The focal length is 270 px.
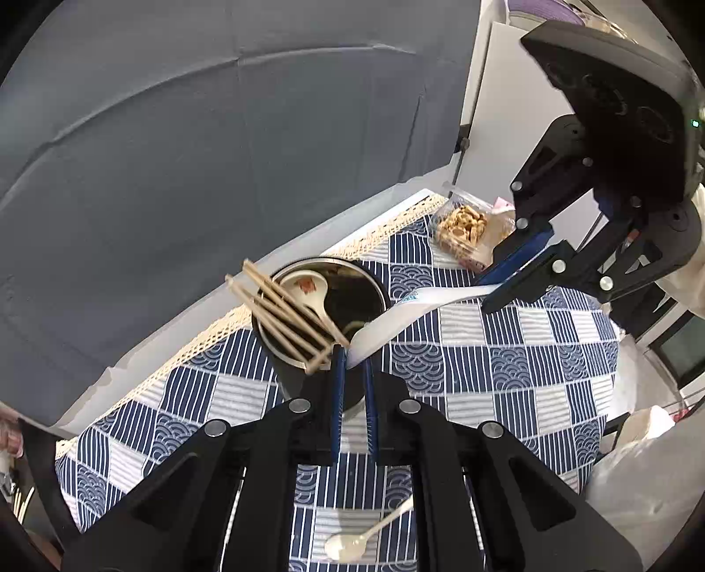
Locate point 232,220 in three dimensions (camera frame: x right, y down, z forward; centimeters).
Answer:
(-15.7, -8.9, 33.2)

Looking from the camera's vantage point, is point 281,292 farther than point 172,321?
No

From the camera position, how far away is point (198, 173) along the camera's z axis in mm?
251

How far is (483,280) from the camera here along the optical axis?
0.452 feet

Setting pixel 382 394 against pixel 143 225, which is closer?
pixel 382 394

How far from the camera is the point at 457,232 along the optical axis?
447 millimetres

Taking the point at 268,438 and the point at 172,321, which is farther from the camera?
the point at 172,321

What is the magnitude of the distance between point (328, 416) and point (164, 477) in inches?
2.06

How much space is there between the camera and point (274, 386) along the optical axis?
11.99 inches

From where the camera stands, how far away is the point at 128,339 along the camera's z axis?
0.953 ft

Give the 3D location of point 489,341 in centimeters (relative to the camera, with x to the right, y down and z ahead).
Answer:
(20.3, 7.9, 35.6)

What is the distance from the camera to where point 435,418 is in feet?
0.231

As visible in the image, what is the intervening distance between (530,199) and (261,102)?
0.946 ft

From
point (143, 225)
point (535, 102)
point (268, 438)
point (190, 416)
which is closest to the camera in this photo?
point (268, 438)

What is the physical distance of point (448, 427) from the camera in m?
0.067

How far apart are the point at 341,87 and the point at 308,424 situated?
395 millimetres

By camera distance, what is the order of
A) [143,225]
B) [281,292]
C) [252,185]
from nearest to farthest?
[281,292] → [143,225] → [252,185]

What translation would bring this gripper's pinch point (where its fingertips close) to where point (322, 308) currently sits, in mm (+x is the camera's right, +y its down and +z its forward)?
(-26, -16, 118)

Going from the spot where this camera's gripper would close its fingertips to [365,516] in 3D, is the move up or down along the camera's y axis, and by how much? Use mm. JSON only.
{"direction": "down", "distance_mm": 211}

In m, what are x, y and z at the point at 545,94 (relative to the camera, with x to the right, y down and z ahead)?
(0.485, -0.482, 0.411)

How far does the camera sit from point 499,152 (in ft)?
2.043

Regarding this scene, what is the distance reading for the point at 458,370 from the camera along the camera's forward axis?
0.328 meters

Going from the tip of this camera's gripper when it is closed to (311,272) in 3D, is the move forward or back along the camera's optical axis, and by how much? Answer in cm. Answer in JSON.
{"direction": "forward", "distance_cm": 10.0}

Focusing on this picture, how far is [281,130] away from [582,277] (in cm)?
34.2

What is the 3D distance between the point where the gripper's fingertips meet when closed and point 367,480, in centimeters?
20.9

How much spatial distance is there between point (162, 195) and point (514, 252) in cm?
32.2

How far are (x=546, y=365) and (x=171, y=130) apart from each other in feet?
1.889
